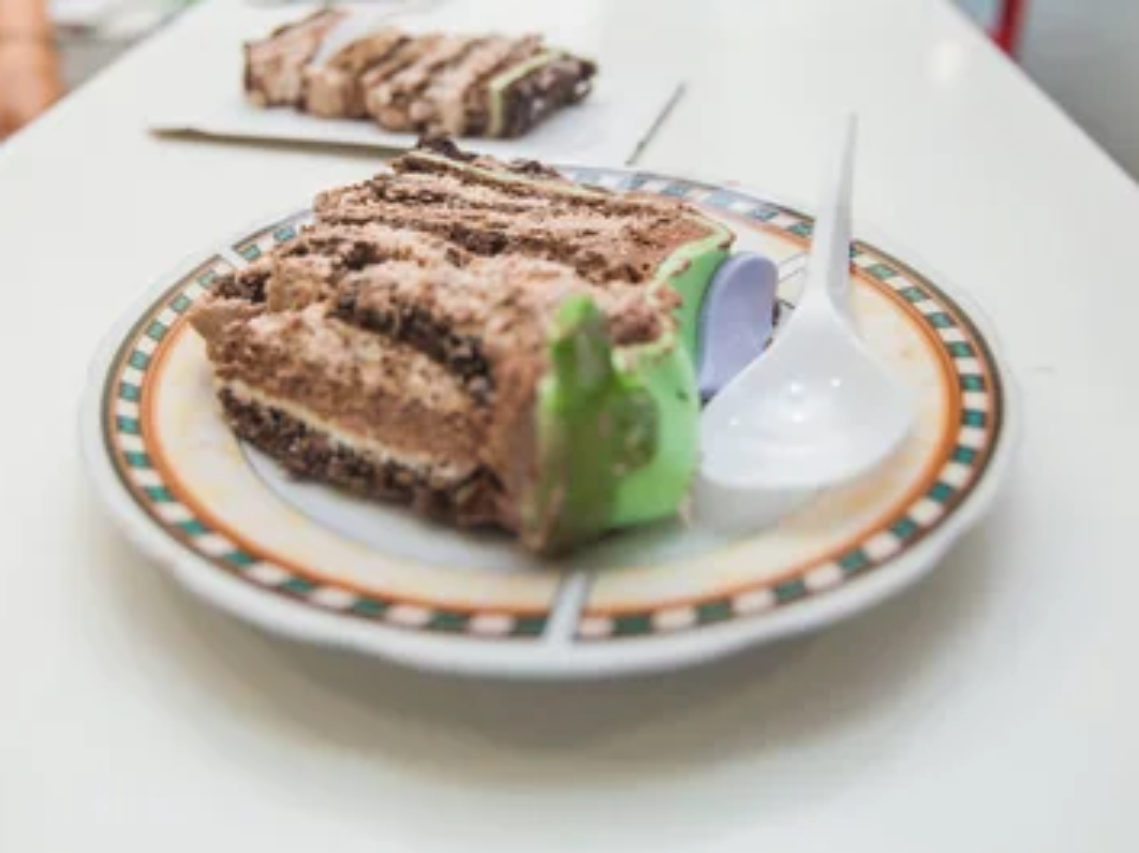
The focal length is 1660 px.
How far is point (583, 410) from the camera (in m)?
0.327
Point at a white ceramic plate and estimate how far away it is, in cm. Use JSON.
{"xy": [487, 574], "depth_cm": 32.9}
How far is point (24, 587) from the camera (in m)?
0.358
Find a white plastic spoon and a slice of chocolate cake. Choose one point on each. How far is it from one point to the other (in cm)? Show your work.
White plastic spoon: at (805, 387), depth ≈ 37.3 cm
Slice of chocolate cake: at (477, 346), depth ≈ 34.3 cm
Offset in the image plane ≈ 7.5 cm
Depth offset = 37.3 - 34.3 = 3.0 cm
Straight-line distance = sqrt(offset in the image plane^2 + depth offset^2) = sqrt(7.5^2 + 3.0^2) = 8.1 cm
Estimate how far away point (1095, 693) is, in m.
0.320
